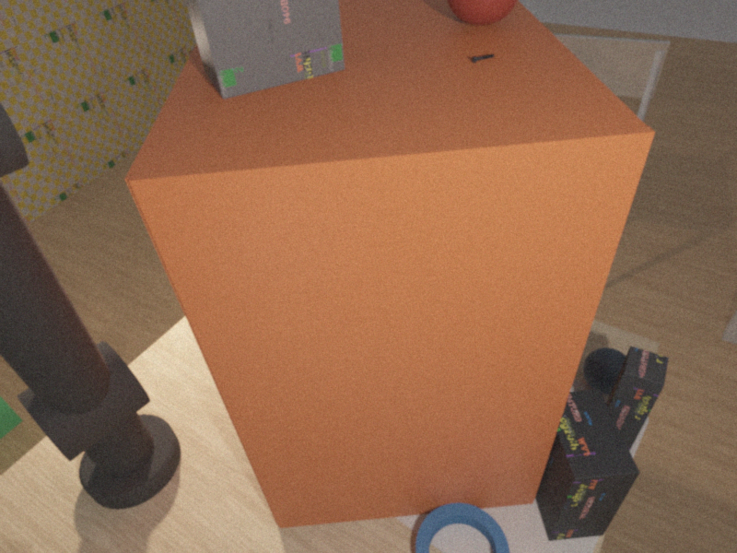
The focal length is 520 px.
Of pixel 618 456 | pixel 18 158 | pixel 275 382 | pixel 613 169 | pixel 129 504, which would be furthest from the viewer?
pixel 129 504

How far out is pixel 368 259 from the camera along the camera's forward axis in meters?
0.365

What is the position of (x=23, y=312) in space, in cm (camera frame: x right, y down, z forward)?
(-28.8, 3.0, 43.3)

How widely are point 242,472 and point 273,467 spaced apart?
0.610 feet

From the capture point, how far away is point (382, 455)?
54.6 centimetres

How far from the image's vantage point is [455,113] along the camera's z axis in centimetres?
34.9

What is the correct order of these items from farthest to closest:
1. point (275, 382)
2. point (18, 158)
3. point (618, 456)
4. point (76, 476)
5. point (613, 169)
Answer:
point (76, 476) → point (618, 456) → point (275, 382) → point (18, 158) → point (613, 169)

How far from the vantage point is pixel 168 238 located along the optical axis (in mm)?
341

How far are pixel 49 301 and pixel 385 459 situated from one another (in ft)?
1.168

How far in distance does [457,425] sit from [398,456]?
78 millimetres

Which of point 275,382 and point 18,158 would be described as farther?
point 275,382

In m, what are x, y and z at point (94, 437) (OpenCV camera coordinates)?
(-0.312, 0.183, 0.592)

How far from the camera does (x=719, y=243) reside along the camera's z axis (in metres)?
2.274

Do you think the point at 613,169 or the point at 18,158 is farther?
the point at 18,158

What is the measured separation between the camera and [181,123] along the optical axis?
1.203 ft

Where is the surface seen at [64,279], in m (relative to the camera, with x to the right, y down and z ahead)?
(-1.394, 0.015, 2.388)

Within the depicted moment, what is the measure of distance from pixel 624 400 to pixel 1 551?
77.7cm

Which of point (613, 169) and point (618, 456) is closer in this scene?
point (613, 169)

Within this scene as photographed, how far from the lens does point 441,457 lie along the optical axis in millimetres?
557

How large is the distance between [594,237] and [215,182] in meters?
0.258

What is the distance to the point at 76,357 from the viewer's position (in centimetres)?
51.3

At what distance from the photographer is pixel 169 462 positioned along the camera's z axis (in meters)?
0.691

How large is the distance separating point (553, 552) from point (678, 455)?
4.040 ft
